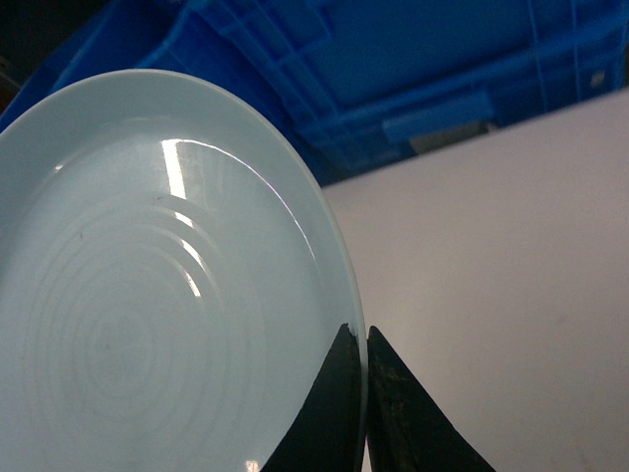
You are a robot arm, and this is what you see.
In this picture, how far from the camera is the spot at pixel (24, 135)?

About 141 millimetres

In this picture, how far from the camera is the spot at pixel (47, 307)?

About 145 millimetres

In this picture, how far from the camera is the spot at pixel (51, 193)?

About 153 millimetres

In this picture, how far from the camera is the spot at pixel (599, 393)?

About 231 millimetres

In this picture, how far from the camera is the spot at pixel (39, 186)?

About 152 millimetres

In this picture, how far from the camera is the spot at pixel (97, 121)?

About 142 millimetres

